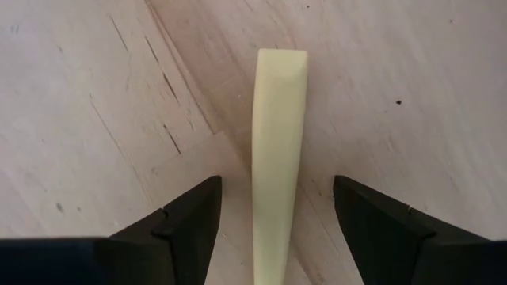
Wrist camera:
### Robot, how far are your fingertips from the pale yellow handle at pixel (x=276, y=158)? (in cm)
1.8cm

